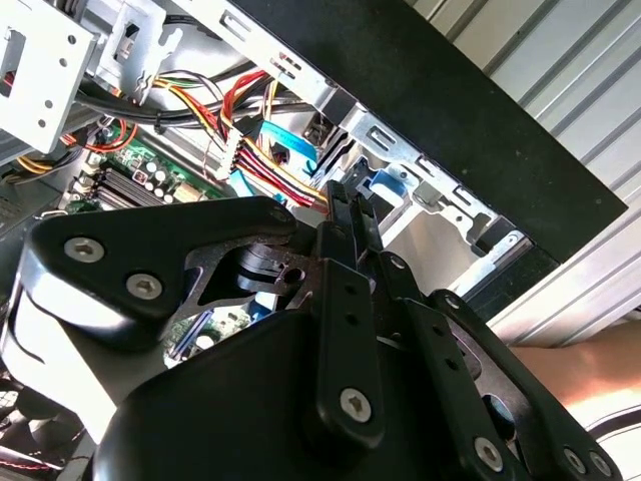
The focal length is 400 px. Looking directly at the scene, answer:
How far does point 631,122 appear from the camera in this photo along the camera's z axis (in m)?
0.324

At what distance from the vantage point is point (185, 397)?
60 mm

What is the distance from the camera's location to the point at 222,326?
43.0cm

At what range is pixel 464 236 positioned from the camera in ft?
0.653

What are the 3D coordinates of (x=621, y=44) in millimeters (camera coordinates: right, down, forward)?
(228, -146, 296)

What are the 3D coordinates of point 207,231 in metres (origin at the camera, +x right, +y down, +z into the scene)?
(-0.026, -0.002, 0.093)

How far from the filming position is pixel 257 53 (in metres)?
0.149

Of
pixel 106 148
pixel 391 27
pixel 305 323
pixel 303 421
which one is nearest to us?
pixel 303 421

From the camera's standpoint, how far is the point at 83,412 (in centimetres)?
6.8

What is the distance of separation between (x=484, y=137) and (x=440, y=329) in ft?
0.305

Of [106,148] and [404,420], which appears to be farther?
[106,148]

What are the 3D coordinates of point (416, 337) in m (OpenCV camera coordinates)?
(0.023, 0.023, 0.092)

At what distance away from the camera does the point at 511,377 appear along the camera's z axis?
0.101 metres

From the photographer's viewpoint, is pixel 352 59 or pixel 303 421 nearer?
pixel 303 421

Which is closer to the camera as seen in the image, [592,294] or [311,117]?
[311,117]

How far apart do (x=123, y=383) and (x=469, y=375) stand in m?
0.068

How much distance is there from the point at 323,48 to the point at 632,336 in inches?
19.37

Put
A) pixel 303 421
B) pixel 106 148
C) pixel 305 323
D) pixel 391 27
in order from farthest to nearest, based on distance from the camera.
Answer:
pixel 106 148
pixel 391 27
pixel 305 323
pixel 303 421

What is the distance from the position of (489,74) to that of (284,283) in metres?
0.277

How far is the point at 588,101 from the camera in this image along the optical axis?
0.317m

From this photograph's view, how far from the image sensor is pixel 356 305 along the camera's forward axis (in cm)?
8.9

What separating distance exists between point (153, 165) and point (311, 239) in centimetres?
25.5

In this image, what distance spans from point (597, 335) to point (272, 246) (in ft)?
1.562
